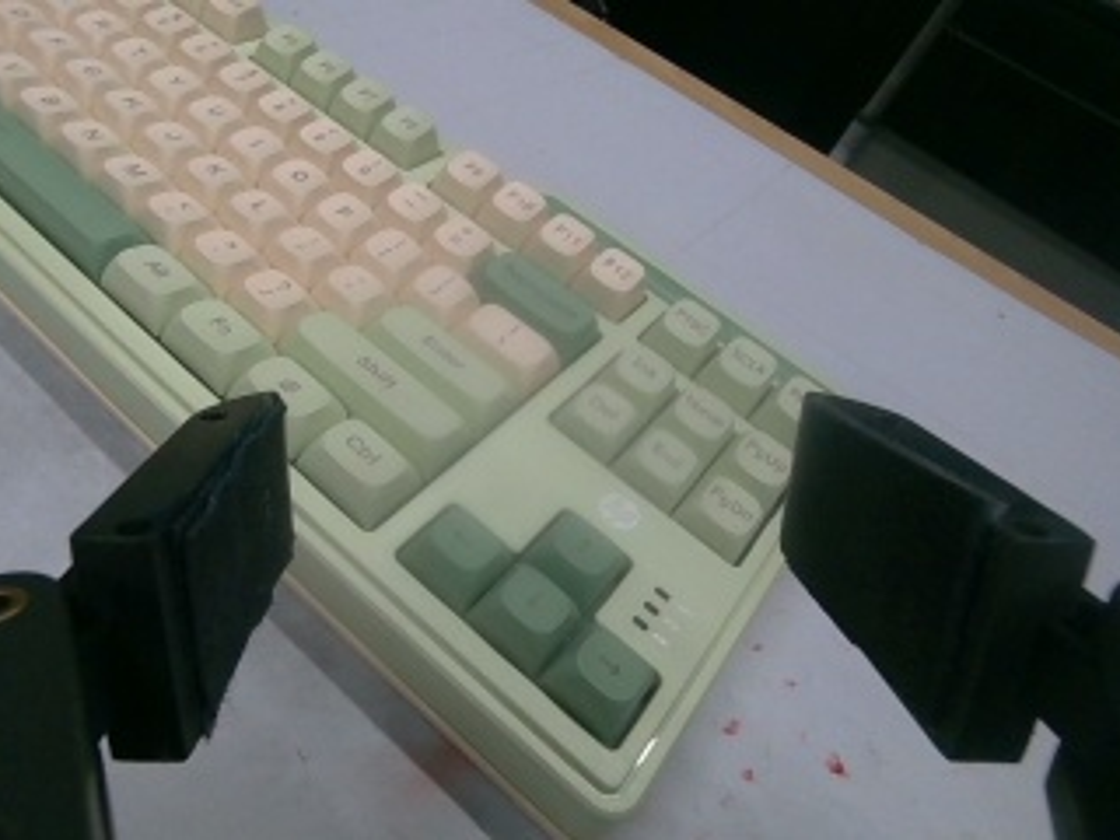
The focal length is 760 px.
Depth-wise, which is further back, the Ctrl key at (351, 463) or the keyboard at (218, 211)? keyboard
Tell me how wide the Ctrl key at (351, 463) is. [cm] 2.2
